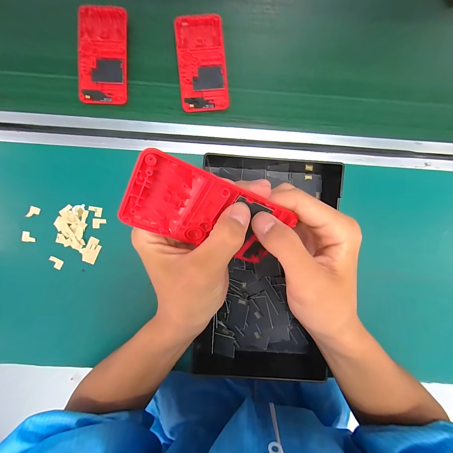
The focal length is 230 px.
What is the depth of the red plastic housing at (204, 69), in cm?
30.7
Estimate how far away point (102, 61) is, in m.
0.296
